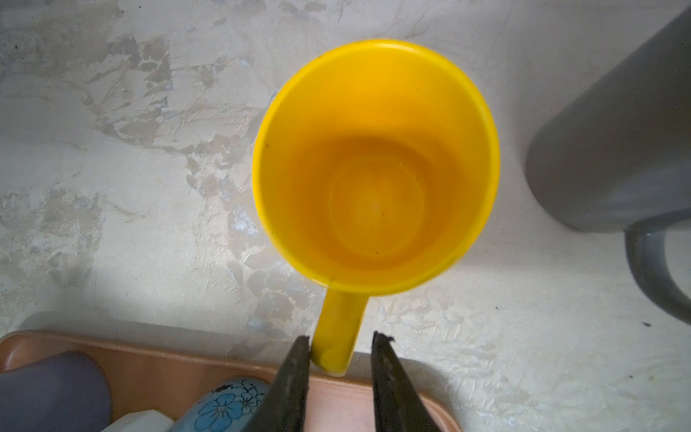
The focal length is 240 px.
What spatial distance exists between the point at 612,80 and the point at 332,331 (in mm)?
154

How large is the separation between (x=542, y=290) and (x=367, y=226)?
115 millimetres

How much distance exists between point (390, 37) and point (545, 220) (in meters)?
0.166

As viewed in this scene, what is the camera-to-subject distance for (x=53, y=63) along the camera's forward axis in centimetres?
25.3

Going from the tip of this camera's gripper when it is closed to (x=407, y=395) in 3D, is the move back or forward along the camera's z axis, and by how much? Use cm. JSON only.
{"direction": "back", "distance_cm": 3.0}

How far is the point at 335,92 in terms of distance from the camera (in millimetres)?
98

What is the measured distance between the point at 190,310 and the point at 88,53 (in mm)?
267

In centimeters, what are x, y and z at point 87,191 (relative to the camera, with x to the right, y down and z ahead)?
(-23.4, -1.8, 22.4)

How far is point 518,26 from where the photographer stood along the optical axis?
0.174 meters

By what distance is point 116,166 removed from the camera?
0.221 meters

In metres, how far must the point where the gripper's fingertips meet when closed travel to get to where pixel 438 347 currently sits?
0.095

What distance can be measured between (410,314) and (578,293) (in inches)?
3.99

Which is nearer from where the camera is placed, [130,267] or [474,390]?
[474,390]

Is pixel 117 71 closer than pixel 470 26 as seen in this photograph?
No

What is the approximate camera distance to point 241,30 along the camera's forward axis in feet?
0.707

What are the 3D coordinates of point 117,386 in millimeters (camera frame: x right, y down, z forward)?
(-177, 129, 192)

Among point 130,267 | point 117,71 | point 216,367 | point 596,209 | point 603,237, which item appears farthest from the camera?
point 117,71

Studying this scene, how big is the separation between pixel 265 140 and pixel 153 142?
0.644 feet

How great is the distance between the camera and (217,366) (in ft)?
0.587

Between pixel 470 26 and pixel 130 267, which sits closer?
pixel 470 26

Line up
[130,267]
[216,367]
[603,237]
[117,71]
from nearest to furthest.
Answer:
[603,237]
[216,367]
[130,267]
[117,71]

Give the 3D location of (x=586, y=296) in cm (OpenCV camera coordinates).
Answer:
(14.9, 4.7, 14.7)

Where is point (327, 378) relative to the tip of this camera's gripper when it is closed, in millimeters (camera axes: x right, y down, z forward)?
(-8, 51, 66)

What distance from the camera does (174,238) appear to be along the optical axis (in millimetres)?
202

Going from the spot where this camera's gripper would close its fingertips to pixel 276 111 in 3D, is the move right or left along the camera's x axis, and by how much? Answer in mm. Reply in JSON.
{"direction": "left", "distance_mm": 22}

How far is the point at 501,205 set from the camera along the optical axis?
161mm

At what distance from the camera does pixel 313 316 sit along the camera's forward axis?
17.4 centimetres
